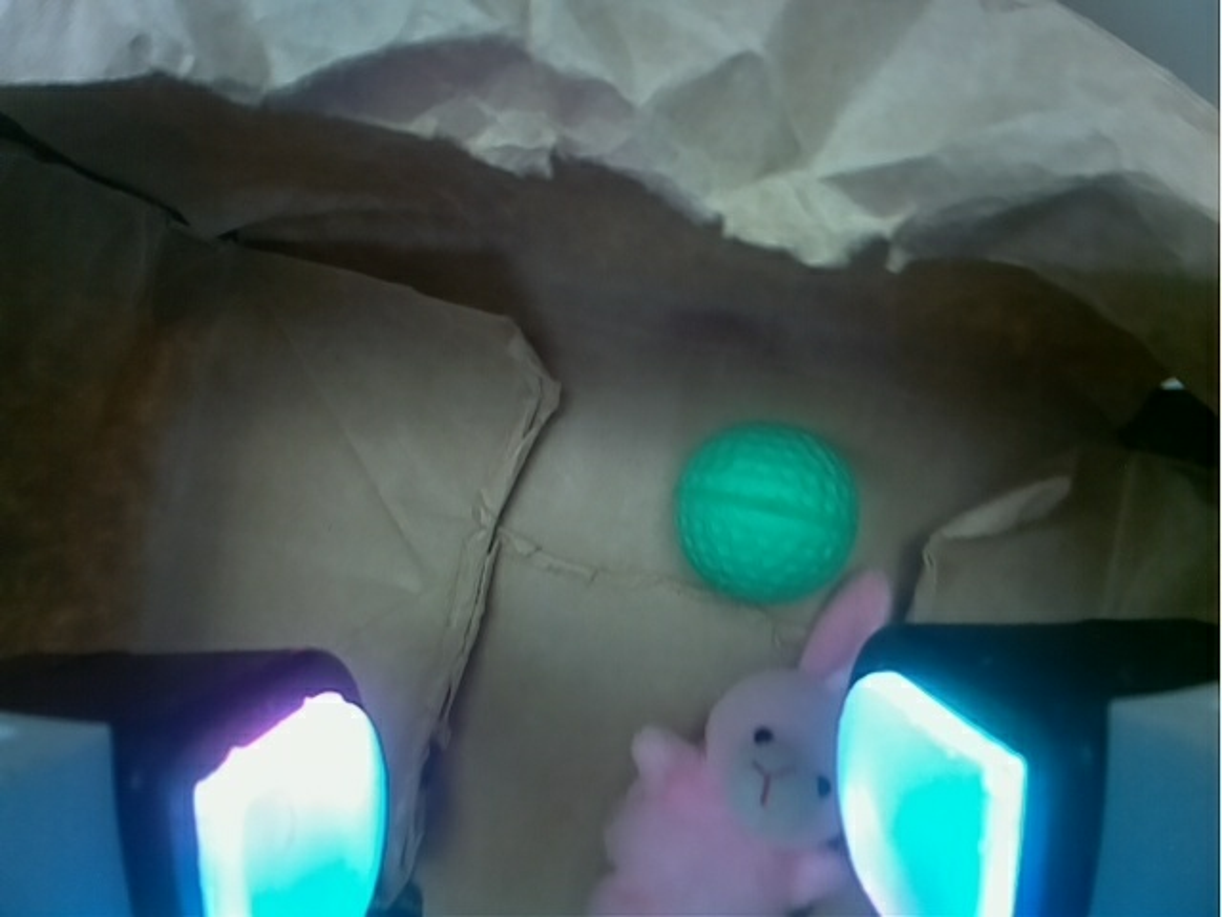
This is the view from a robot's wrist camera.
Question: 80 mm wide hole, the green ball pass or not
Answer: yes

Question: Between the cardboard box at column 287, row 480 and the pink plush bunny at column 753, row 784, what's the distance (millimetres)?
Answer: 129

